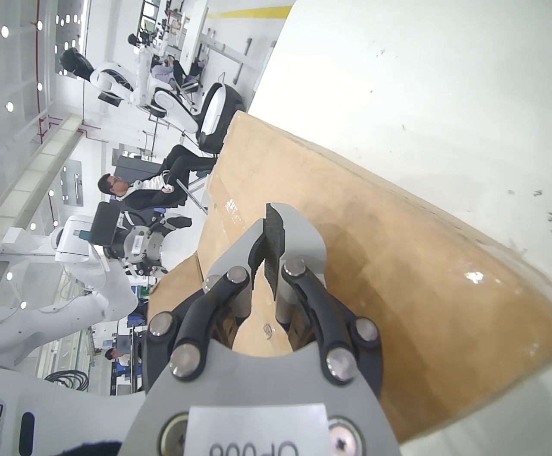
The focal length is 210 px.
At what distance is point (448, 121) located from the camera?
191mm

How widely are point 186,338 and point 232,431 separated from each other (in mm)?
27

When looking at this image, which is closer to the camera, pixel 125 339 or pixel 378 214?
pixel 378 214

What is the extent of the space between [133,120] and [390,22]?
6.722 m

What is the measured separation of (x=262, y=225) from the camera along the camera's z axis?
0.120 meters

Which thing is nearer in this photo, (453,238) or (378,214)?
(453,238)

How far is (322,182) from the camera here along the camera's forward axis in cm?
12.4

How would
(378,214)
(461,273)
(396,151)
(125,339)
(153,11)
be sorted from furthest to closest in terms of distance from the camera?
(153,11), (125,339), (396,151), (378,214), (461,273)

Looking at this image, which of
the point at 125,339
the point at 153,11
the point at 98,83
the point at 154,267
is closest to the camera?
the point at 154,267

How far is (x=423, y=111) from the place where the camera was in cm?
21.1

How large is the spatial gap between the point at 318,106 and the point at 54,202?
7244mm

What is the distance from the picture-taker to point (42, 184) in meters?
4.790

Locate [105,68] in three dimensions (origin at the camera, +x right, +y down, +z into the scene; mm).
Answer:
(-1253, -1154, 1477)

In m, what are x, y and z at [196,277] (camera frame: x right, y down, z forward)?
(-0.115, 0.091, 0.324)

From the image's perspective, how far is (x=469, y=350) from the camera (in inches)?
2.42

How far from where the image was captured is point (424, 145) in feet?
0.684

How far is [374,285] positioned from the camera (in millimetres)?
91

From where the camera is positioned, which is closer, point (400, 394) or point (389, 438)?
point (389, 438)

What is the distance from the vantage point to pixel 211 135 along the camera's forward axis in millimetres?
2001

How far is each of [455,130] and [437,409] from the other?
0.749ft

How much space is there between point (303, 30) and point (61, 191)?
7.189m

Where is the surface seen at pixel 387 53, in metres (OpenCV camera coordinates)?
(0.151, -0.213, 0.250)

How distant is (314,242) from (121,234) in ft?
1.424
